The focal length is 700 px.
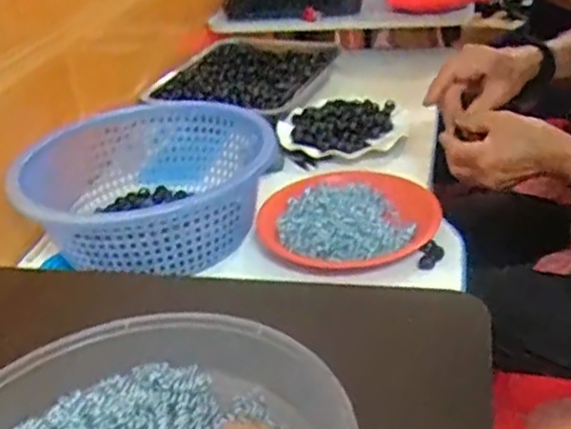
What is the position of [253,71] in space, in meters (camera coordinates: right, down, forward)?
(-0.057, -0.254, 1.254)

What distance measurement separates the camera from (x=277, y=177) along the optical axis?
942 mm

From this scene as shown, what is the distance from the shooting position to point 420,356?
1.715ft

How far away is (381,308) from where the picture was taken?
1.708 ft

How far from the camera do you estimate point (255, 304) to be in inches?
21.34

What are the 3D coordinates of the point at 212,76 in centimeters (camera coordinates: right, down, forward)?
(-12.6, -23.8, 122.1)

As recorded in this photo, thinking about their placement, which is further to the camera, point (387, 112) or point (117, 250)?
point (387, 112)

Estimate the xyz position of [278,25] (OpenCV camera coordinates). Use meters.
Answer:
(-0.014, -0.370, 1.377)

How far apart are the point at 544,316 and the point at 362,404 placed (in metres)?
0.343

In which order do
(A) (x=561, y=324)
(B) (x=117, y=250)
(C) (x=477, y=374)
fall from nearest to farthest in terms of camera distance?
1. (C) (x=477, y=374)
2. (B) (x=117, y=250)
3. (A) (x=561, y=324)

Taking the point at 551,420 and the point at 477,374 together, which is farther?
the point at 551,420

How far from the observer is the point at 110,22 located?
1.395m

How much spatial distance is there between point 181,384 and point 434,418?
205 millimetres

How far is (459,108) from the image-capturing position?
0.808m

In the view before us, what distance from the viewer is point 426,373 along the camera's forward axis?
525 mm

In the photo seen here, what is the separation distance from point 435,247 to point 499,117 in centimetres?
15.3

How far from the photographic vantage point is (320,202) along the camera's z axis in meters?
0.782

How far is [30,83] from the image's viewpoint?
2.912 ft

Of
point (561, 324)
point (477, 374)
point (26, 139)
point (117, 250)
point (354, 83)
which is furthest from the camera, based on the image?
point (354, 83)

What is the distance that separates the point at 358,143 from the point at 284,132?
116 mm

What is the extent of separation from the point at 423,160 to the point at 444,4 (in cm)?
61.7

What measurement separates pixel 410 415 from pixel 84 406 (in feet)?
0.801

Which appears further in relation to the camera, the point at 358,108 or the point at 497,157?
the point at 358,108
